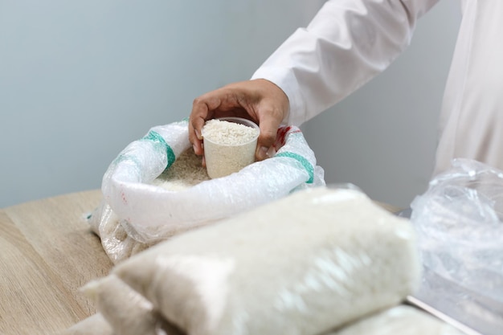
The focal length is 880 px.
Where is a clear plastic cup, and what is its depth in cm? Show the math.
Location: (229, 152)
Opposite edges: (207, 171), (258, 126)
Apparent span = √((258 − 207)² + (171 − 126)²) = 68 px
Physical span ≈ 8.7 cm
Distance = focal length × physical span / apparent span = 880 × 8.7 / 68 = 112.6 cm
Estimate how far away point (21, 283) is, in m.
1.009
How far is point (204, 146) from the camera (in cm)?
114.8
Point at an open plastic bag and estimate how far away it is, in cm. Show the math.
Location: (194, 204)
Opposite edges: (92, 215), (315, 159)
Apparent span = √((315 − 92)² + (215 − 159)²) = 230 px
Physical span ≈ 26.7 cm
Distance = focal length × physical span / apparent span = 880 × 26.7 / 230 = 102.2 cm
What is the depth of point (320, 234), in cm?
70.3
